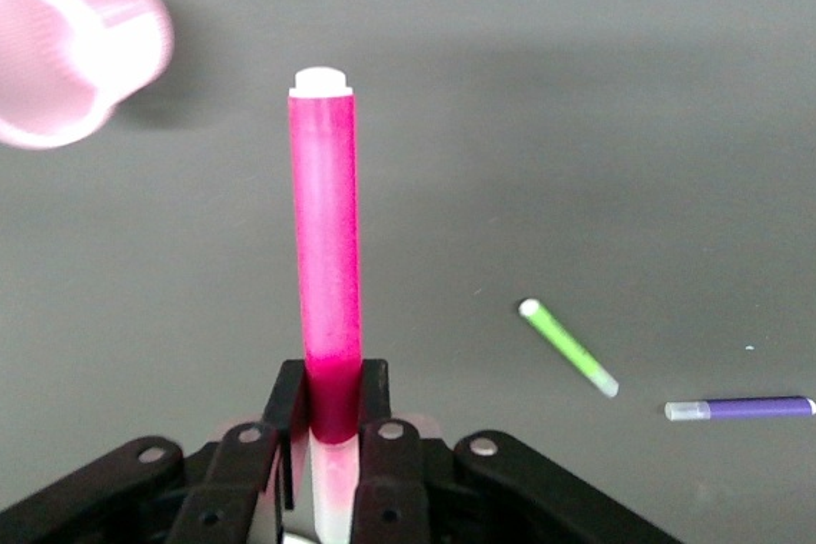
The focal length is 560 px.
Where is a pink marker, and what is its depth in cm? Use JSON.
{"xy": [324, 142], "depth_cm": 12.3}
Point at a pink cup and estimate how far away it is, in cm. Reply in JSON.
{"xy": [33, 56], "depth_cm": 34.9}
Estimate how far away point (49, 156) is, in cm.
41.3
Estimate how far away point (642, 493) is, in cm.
57.5
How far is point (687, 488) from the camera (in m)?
0.571
